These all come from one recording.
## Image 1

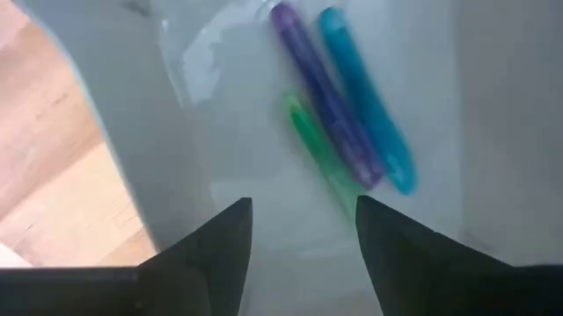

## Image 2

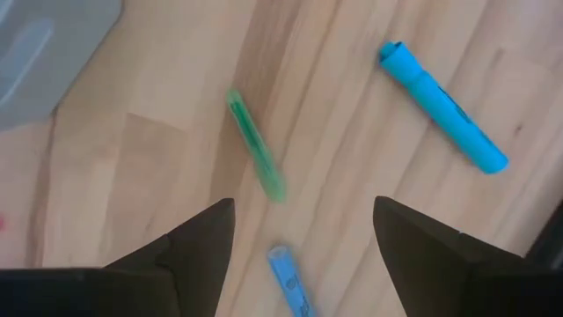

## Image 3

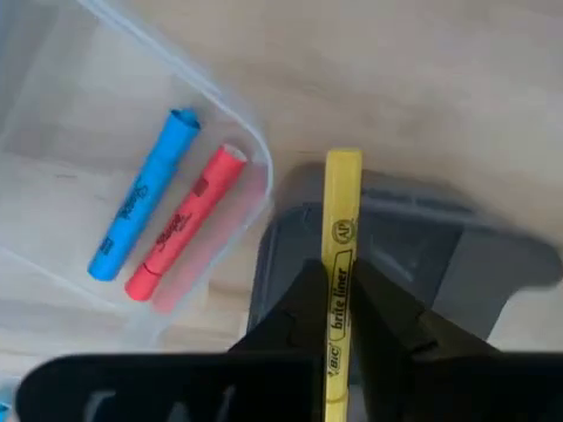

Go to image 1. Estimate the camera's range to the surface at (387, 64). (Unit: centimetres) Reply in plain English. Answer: Measured from the camera, the surface at (387, 64) is 12 cm away.
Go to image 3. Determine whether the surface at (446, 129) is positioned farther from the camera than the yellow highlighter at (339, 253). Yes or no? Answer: yes
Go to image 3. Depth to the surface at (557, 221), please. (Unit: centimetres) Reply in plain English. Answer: In camera coordinates, the surface at (557, 221) has a depth of 23 cm.
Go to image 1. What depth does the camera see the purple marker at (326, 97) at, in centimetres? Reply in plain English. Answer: Seen from the camera, the purple marker at (326, 97) lies at a depth of 12 cm.
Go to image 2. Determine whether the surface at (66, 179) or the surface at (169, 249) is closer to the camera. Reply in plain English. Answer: In the depth comparison of the surface at (66, 179) and the surface at (169, 249), the closer one is the surface at (169, 249).
